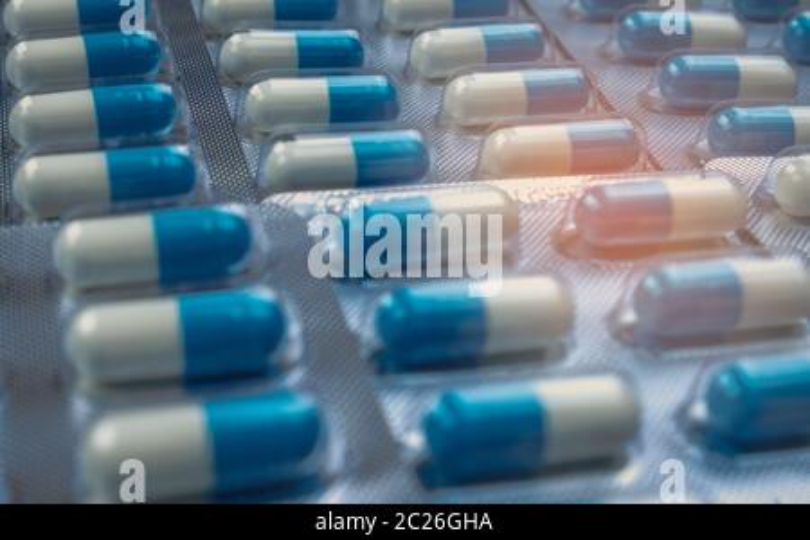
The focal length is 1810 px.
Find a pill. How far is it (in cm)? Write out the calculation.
Location: (207, 445)
Endpoints: (80, 458), (324, 434)
Apparent span = √((324 - 80)² + (458 - 434)²) = 245 px
Real span ≈ 1.8 cm
Distance = focal length · real span / apparent span = 1810 · 1.8 / 245 = 13.3 cm
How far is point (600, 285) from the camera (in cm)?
15.2
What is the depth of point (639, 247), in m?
0.156
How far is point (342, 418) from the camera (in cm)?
13.8
